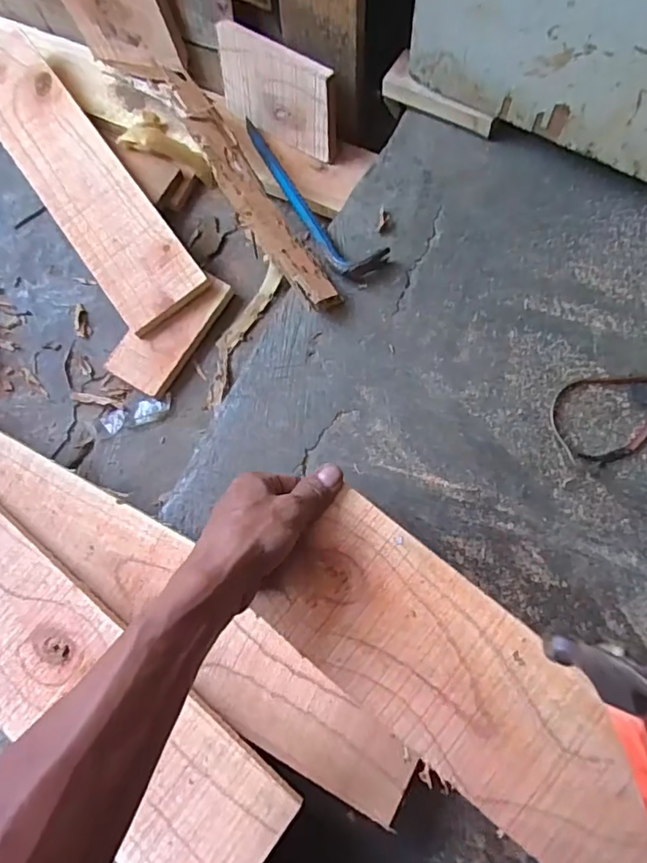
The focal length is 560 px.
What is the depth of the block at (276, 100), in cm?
73.7
